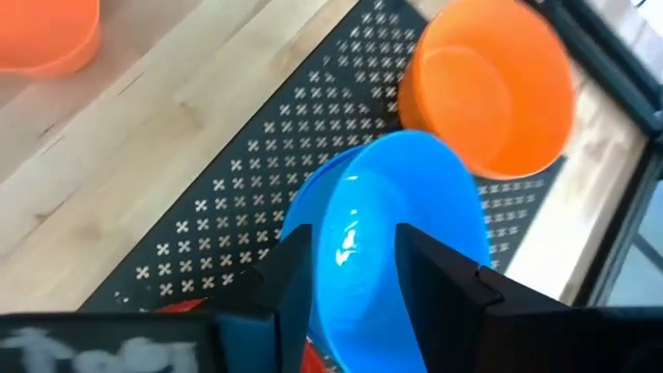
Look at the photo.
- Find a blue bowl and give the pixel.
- (383, 207)
